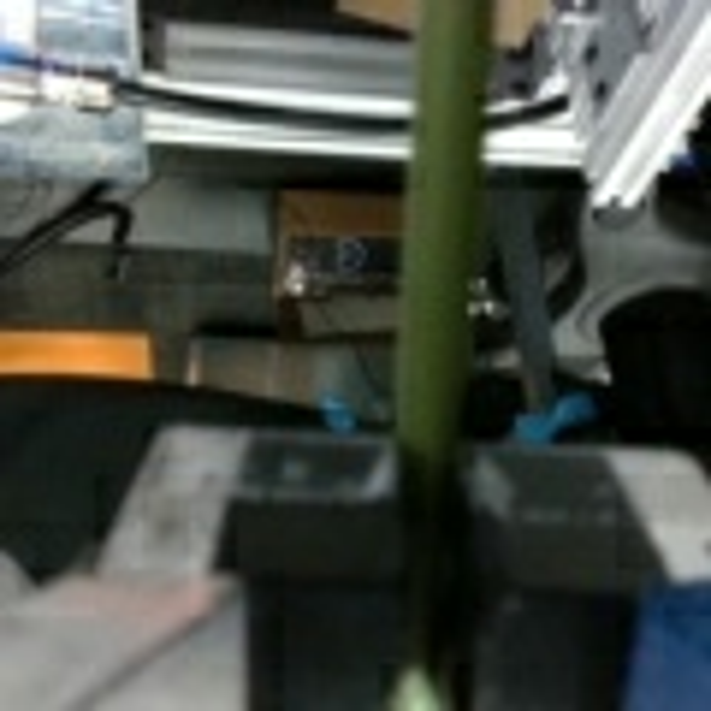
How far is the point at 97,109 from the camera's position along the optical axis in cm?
43.9

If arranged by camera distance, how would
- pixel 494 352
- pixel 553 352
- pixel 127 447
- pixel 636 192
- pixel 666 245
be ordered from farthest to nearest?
1. pixel 494 352
2. pixel 666 245
3. pixel 553 352
4. pixel 127 447
5. pixel 636 192

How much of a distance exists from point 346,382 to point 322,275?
0.74 metres

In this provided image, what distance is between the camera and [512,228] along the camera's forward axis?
1300mm

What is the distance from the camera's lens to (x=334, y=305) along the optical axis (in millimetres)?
1590

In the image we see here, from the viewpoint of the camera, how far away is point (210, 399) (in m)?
1.02

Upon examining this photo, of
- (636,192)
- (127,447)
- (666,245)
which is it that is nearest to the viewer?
(636,192)

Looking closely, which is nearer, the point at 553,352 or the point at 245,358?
the point at 553,352

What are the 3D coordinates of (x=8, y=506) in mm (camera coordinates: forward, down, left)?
(956, 130, 395)

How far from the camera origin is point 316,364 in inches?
86.75

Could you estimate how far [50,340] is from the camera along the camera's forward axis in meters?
2.12

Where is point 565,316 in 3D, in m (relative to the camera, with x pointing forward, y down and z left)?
(1.704, -0.126, -0.344)

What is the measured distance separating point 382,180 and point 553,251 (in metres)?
0.43

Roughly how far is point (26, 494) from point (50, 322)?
122.6 centimetres

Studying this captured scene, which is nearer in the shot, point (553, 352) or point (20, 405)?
point (20, 405)

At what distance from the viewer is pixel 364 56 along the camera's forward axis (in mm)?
569

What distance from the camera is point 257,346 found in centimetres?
214.4

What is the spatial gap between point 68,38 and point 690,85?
0.992 ft

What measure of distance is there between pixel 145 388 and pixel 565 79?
648 millimetres

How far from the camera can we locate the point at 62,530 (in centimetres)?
95.9

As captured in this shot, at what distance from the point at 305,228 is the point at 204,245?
10.28 inches

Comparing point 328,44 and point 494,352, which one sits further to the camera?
point 494,352

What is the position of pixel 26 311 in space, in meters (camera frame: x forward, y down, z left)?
(2.062, -0.165, 0.814)
